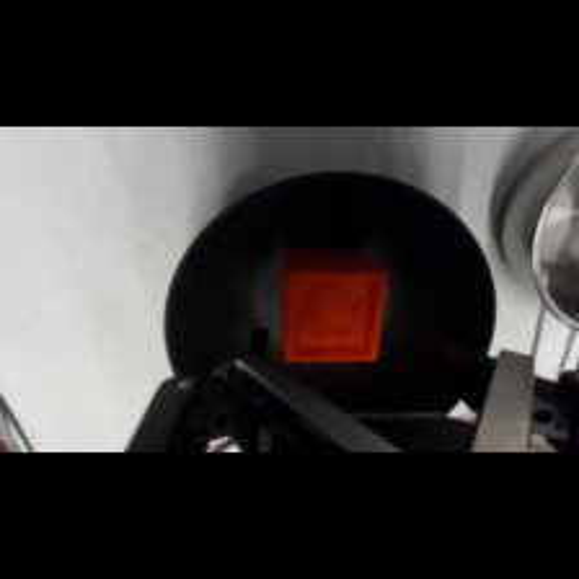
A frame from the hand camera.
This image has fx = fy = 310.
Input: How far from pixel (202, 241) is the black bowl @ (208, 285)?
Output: 0.041 meters
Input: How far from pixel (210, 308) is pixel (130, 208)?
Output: 0.084 meters
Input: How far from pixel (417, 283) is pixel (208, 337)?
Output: 0.140 meters
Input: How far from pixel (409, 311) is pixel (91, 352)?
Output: 0.236 meters
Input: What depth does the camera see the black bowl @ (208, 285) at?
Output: 0.183 meters
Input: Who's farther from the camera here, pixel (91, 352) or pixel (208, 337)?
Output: Pixel (91, 352)
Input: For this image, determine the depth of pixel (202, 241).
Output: 0.149 meters
